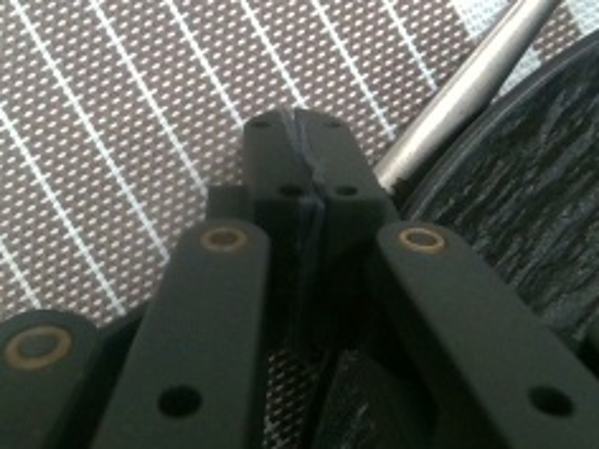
1. How far back from the lens is the thin metal rod @ x=503, y=41 in cm?
11.4 cm
2. is the camera less than 20 cm away from the spot at x=69, y=112
Yes
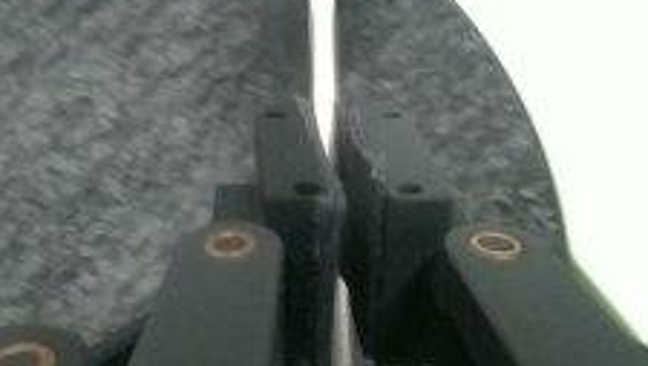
3. How far back from the lens is the spot at x=116, y=110 in cm?
14.7 cm
4. is the camera less than 9 cm away from the spot at x=53, y=174
No
